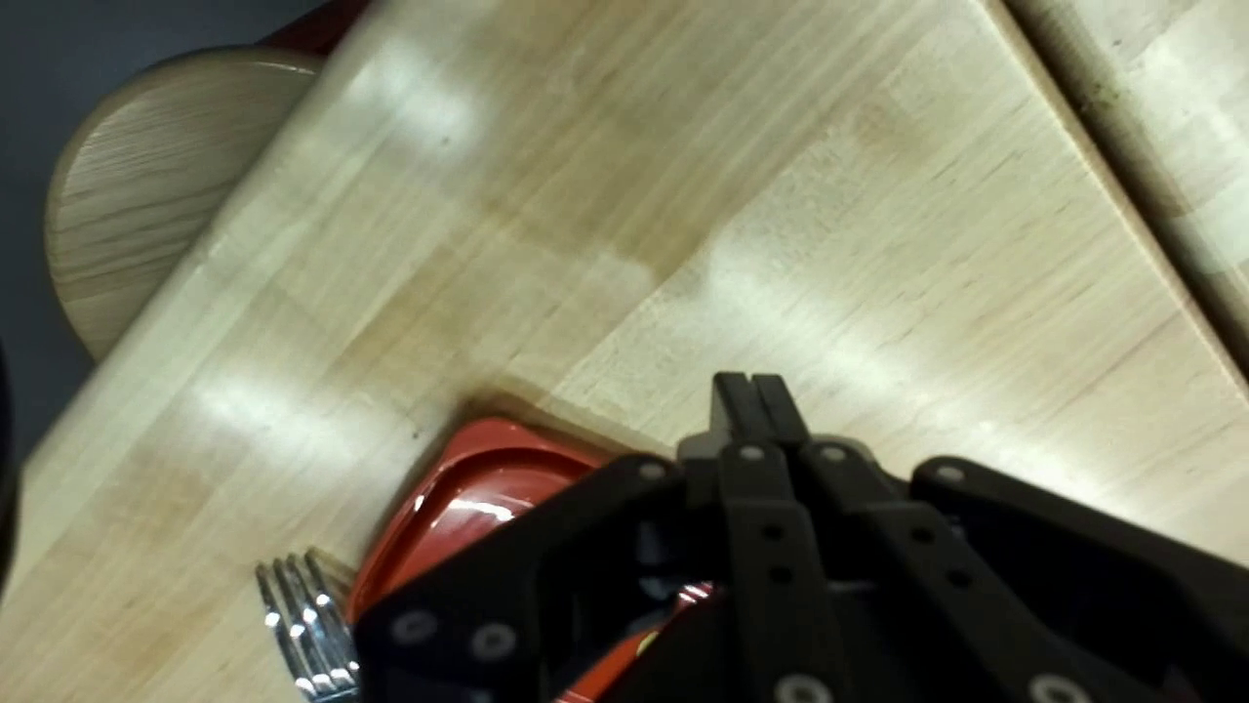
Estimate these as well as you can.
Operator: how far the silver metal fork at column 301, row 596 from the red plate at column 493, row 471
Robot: Around 3.6 inches.
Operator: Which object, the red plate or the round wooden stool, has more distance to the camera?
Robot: The round wooden stool.
